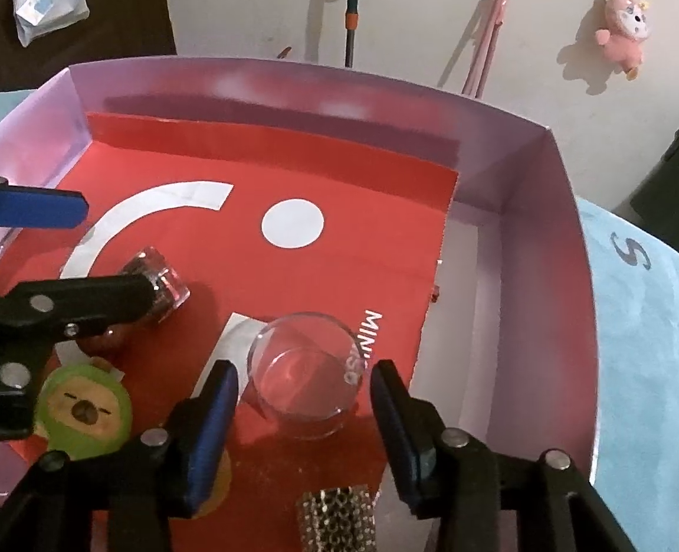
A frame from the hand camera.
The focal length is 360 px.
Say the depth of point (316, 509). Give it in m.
0.097 meters
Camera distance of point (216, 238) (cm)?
17.9 centimeters
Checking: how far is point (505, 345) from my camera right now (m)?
0.153 meters
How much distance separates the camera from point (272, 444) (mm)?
128 millimeters
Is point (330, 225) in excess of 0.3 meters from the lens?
no
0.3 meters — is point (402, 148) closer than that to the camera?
yes
